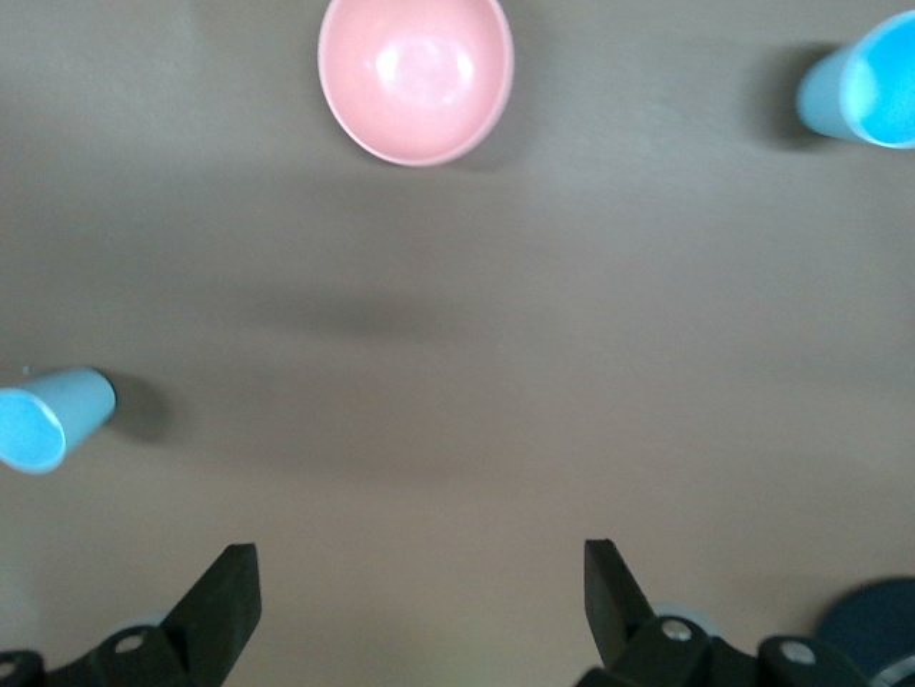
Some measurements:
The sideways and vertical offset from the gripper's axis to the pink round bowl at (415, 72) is 0.02 meters left and 0.24 meters up.
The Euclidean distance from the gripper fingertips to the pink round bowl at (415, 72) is 0.37 meters.
